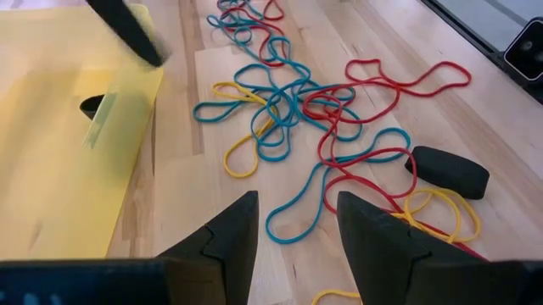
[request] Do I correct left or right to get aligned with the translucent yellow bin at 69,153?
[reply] Left
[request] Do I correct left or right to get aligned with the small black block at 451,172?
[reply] Right
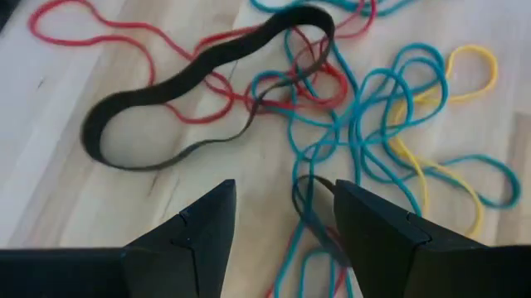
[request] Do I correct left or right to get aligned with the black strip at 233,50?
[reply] Left
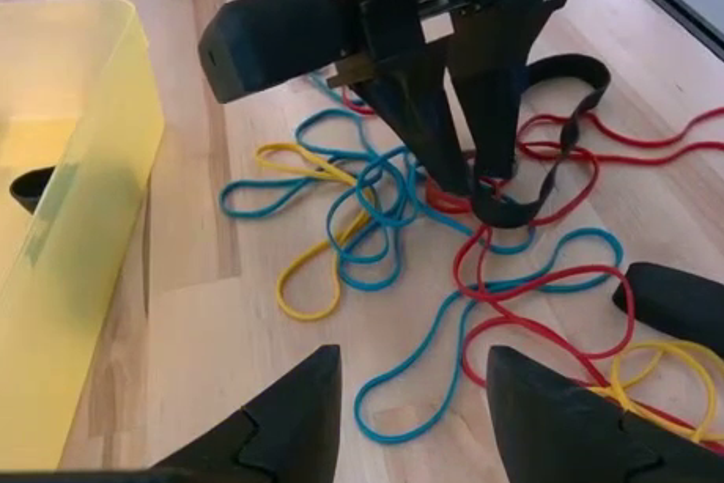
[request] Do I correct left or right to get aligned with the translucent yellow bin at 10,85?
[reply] Left
